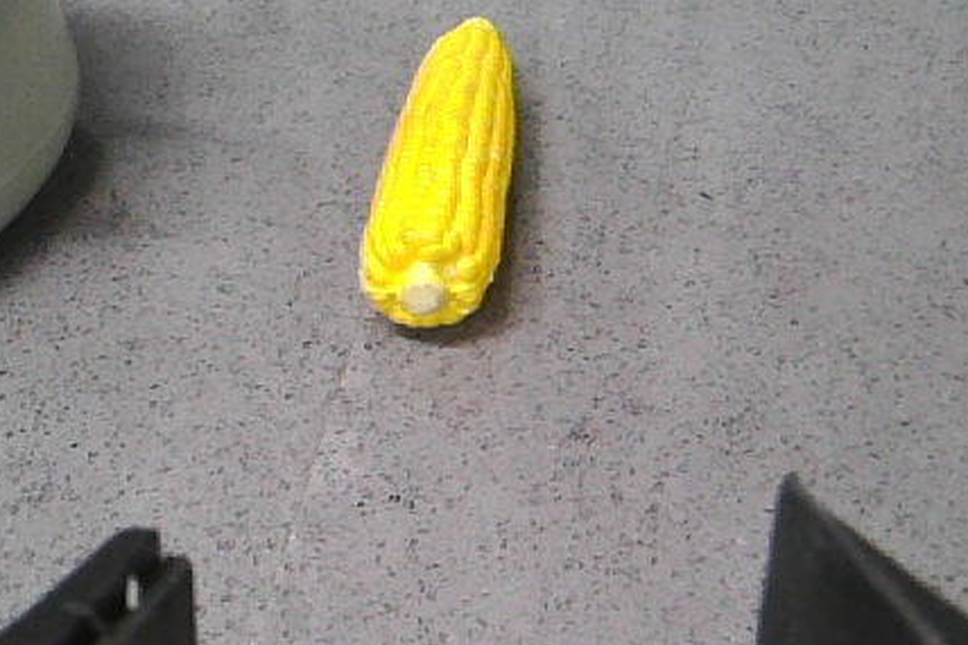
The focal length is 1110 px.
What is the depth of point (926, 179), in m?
0.446
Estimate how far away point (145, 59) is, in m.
0.539
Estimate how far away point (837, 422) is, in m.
0.361
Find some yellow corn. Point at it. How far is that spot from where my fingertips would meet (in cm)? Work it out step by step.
Where the fingertips would meet: pixel (478, 600), depth ≈ 11.7 cm
Yellow corn: pixel (439, 207), depth ≈ 37.5 cm
Ahead = object depth - fingertip depth = 37.5 - 11.7 = 25.8 cm
Right of the fingertips ≈ -0.6 cm
Down from the fingertips ≈ -6.2 cm
Total distance = √(ahead² + right² + down²) = √(25.8² + (-0.6)² + (-6.2)²) = 26.5 cm
